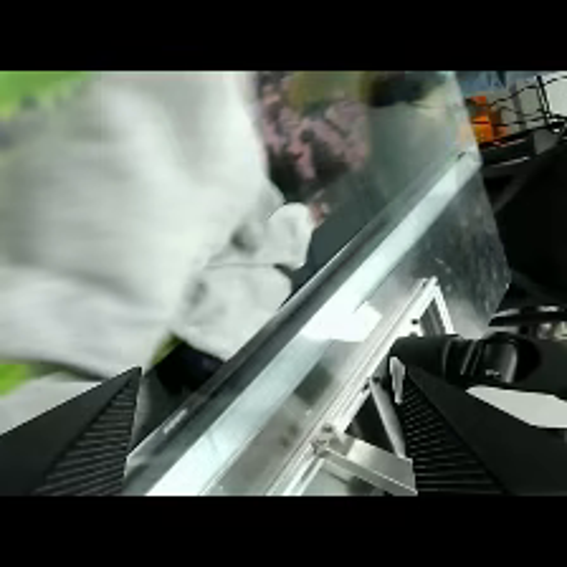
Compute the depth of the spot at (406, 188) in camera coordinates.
87.8 cm

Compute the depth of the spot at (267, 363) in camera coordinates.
59.1 cm

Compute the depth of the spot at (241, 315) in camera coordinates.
58.0 cm

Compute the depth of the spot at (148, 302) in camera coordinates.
48.7 cm

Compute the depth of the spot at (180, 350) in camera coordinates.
51.7 cm

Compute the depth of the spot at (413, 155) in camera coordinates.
90.8 cm

